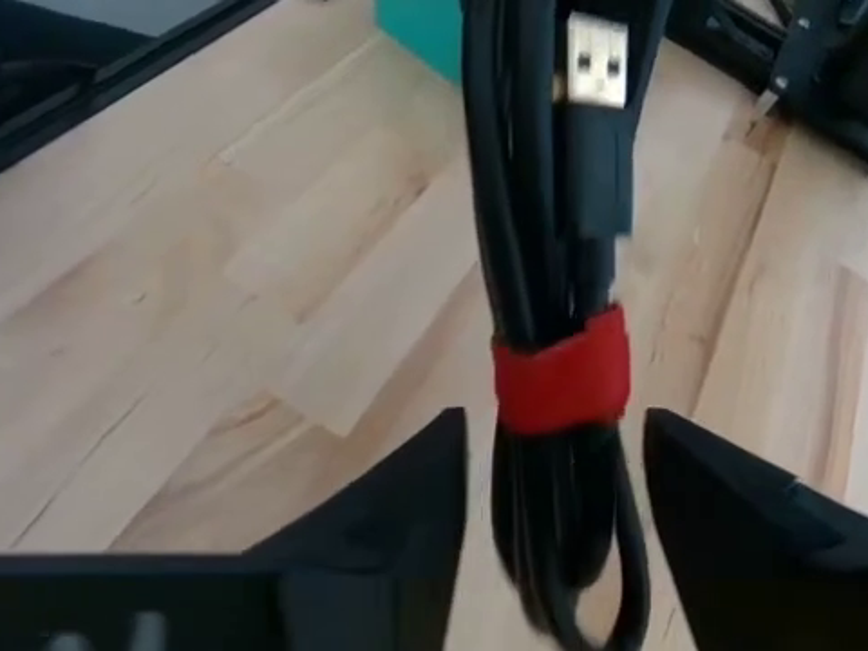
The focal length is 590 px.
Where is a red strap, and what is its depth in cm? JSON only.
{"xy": [561, 386], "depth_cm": 8.8}
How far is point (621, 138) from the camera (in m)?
0.087
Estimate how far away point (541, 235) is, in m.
0.085
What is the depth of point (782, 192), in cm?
42.0
